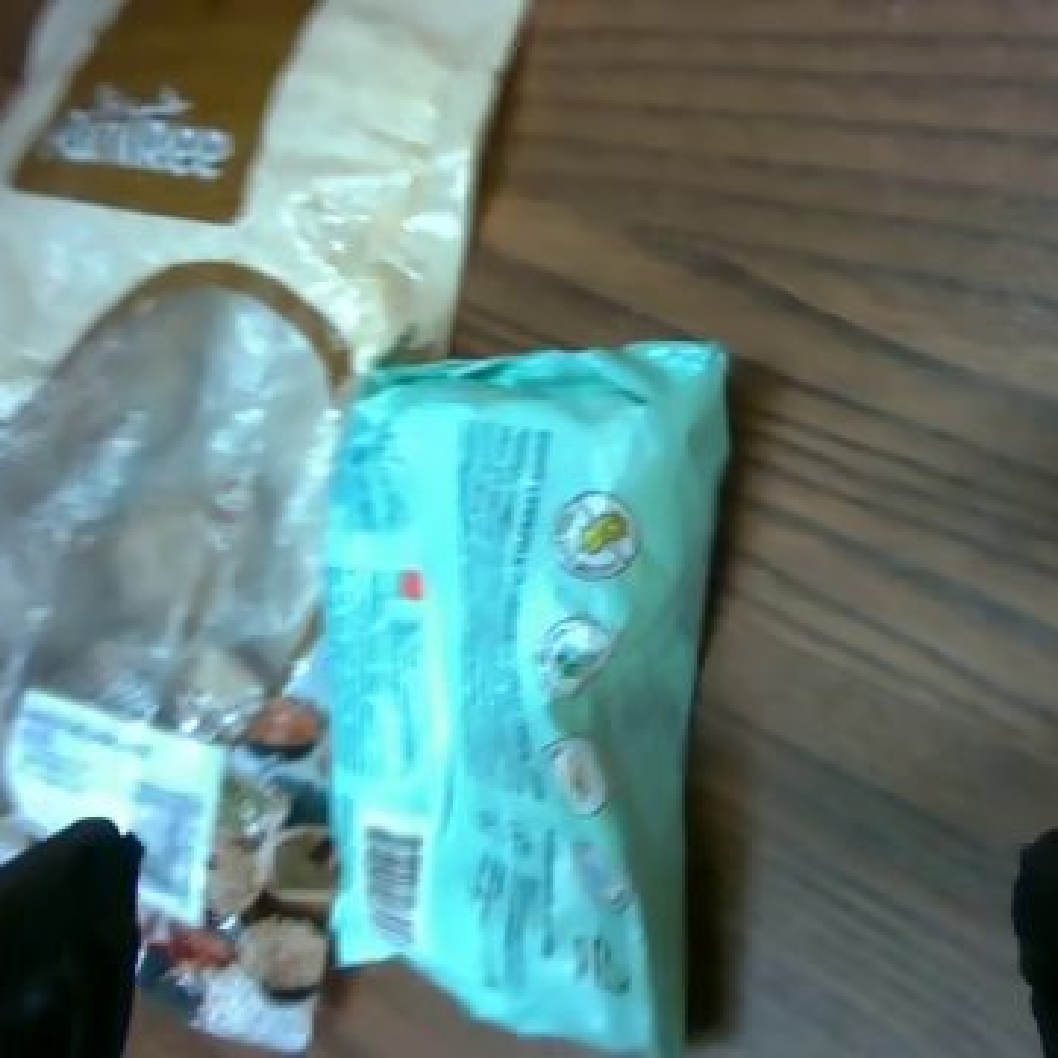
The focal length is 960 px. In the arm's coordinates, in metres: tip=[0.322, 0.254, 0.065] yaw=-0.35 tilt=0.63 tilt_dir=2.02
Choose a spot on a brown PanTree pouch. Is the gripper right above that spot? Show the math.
Brown PanTree pouch: at (174, 442)
Going straight down, the gripper lands at: (800, 735)
Offset right in the picture ≈ -0.128 m
Offset up in the picture ≈ 0.050 m
Picture right, in the arm's axes = (cos(yaw), sin(yaw)) = (cos(-0.35), sin(-0.35)) = (0.939, -0.343)
Picture up, in the arm's axes = (-sin(yaw), cos(yaw)) = (0.343, 0.939)
Move = offset right × picture right + offset up × picture up = -0.128 × (0.939, -0.343) + 0.050 × (0.343, 0.939) = (-0.103, 0.091) m
Goal = tip + move = (0.322, 0.254) + (-0.103, 0.091) = (0.219, 0.345) m
Distance to move = √((-0.103)² + 0.091²) = 0.137 m
Lined up (within 0.02 m)? 0.137 ≥ 0.02, so no
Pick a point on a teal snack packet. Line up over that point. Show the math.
Teal snack packet: at (509, 677)
Going straight down, the gripper lands at: (800, 735)
Offset right in the picture ≈ -0.038 m
Offset up in the picture ≈ 0.011 m
Picture right, in the arm's axes = (cos(yaw), sin(yaw)) = (cos(-0.35), sin(-0.35)) = (0.939, -0.343)
Picture up, in the arm's axes = (-sin(yaw), cos(yaw)) = (0.343, 0.939)
Move = offset right × picture right + offset up × picture up = -0.038 × (0.939, -0.343) + 0.011 × (0.343, 0.939) = (-0.032, 0.023) m
Goal = tip + move = (0.322, 0.254) + (-0.032, 0.023) = (0.290, 0.277) m
Distance to move = √((-0.032)² + 0.023²) = 0.039 m
Already lined up (within 0.02 m)? 0.039 ≥ 0.02, so no
